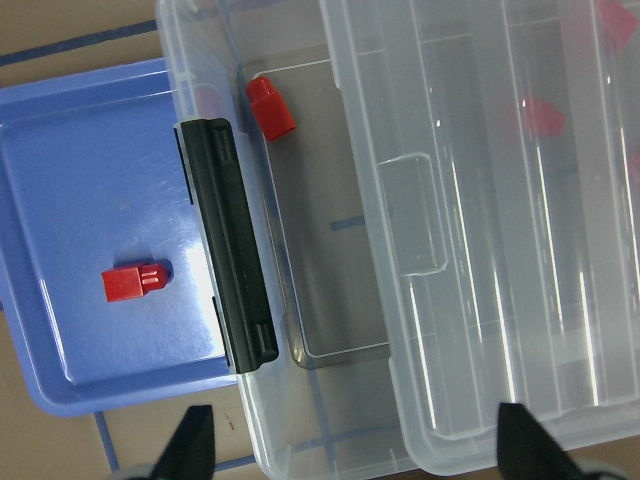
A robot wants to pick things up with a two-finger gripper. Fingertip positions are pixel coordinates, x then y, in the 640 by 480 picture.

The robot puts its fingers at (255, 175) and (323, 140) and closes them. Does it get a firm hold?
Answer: No

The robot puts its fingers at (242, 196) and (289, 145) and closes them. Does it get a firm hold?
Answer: No

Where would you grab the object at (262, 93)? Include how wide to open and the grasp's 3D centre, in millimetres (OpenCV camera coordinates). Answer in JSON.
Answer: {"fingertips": [[258, 144], [289, 93]], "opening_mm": 60, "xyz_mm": [-51, -122, 468]}

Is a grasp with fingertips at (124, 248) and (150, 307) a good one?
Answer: Yes

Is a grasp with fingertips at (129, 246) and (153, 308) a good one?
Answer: Yes

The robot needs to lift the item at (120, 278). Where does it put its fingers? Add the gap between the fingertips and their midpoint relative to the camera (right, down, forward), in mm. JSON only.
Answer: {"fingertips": [[135, 253], [145, 302]], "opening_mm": 53, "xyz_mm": [-191, 40, 482]}

